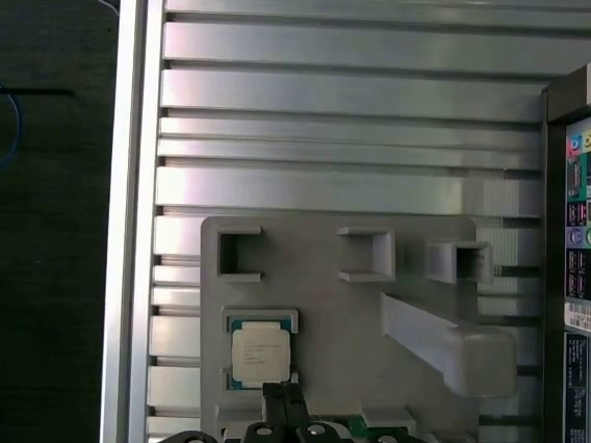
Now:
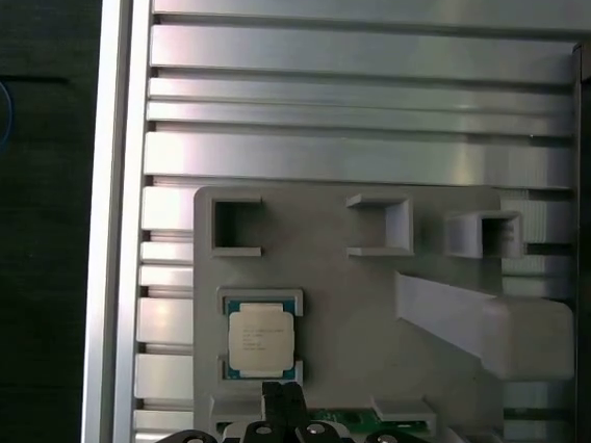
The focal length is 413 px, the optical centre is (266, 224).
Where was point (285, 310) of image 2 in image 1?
[282, 328]
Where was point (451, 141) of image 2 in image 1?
[432, 175]
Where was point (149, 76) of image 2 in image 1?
[160, 116]
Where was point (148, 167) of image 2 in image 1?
[159, 199]
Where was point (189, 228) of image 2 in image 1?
[197, 253]
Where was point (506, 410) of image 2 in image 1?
[481, 416]
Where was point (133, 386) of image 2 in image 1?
[146, 395]
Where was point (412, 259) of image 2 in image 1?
[395, 283]
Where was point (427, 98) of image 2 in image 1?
[410, 135]
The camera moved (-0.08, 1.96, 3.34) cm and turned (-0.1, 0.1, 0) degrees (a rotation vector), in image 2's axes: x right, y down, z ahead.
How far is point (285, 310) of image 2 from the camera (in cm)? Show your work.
Same point in image 1: (282, 328)
Lens distortion: small
Corrected for the turn = (282, 328) rotated by (0.1, -0.1, 0) degrees = (281, 327)
Parallax in y = 327 - 310 = 17 px
Pixels from centre = 327 - 224 = 103 px
Depth = (focal length * move down - pixels from centre * move ahead) / parallax = (413 * 1.96 - 103 * 3.34) / 17 = (809.48 - 344.02) / 17 = 465.46 / 17 = 27.4 cm
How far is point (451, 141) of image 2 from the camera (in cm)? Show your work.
Same point in image 1: (432, 175)
Lens distortion: small
Corrected for the turn = (432, 175) rotated by (0.1, -0.1, 0) degrees = (431, 174)
Parallax in y = 174 - 141 = 33 px
Pixels from centre = 174 - 224 = -50 px
Depth = (focal length * move down - pixels from centre * move ahead) / parallax = (413 * 1.96 - (-50) * 3.34) / 33 = (809.48 - (-167)) / 33 = 976.48 / 33 = 29.6 cm
